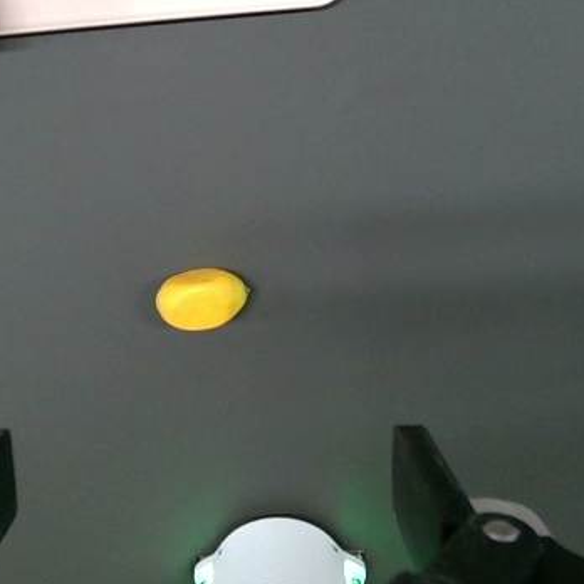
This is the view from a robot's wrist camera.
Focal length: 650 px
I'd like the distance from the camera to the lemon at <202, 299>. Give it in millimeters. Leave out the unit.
587
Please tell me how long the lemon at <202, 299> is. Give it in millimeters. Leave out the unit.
86
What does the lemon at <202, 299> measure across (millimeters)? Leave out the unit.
56
